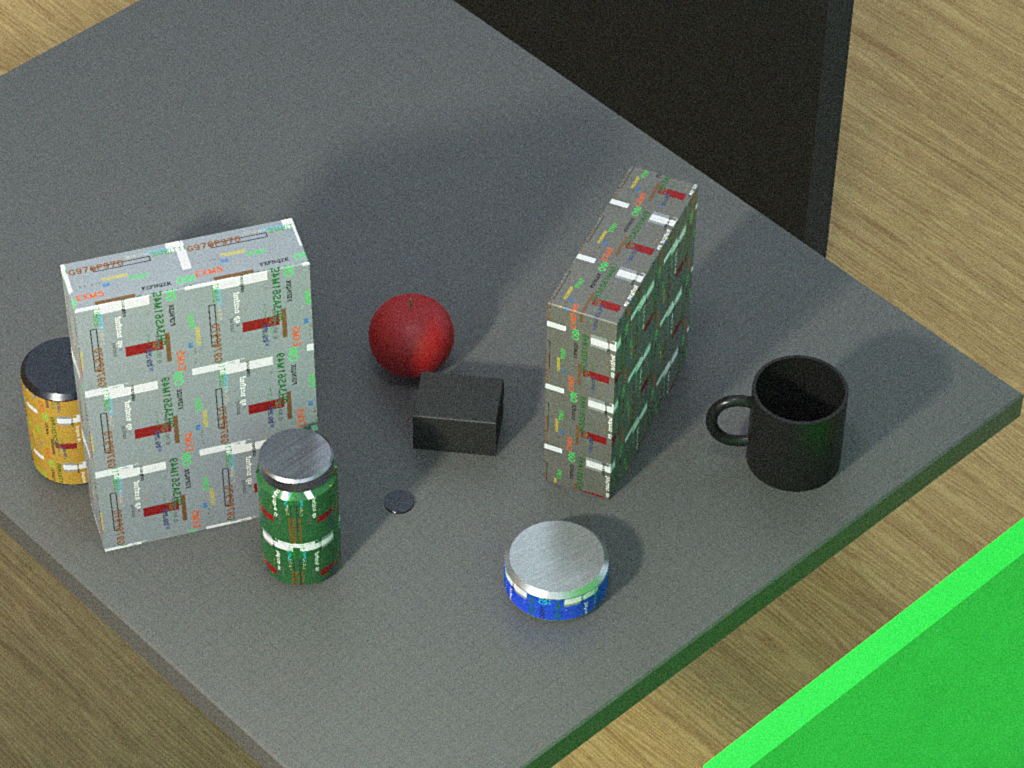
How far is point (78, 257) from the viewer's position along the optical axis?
2.87 m

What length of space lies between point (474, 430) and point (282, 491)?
225 millimetres

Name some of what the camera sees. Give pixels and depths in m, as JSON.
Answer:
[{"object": "coin", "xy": [398, 502], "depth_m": 2.664}, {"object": "jar", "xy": [298, 506], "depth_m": 2.526}]

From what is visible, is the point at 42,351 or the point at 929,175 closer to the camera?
the point at 42,351

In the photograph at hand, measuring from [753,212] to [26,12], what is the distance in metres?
1.62

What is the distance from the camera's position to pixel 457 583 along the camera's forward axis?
260.5 cm

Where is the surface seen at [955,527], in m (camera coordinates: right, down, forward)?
(0.505, 0.163, 3.621)

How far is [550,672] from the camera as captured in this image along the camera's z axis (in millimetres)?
2541

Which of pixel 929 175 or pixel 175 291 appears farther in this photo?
pixel 929 175

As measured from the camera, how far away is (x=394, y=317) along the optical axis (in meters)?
2.73

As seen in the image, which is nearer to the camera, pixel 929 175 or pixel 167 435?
pixel 167 435

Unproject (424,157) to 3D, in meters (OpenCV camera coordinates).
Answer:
(-0.082, -0.211, 2.969)

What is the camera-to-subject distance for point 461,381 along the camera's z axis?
8.886ft

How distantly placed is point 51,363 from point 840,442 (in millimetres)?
660

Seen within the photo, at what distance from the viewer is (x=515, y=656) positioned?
255.2cm

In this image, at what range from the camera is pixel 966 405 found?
2.75 meters

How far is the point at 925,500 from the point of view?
143.67 inches

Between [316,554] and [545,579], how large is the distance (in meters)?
0.19
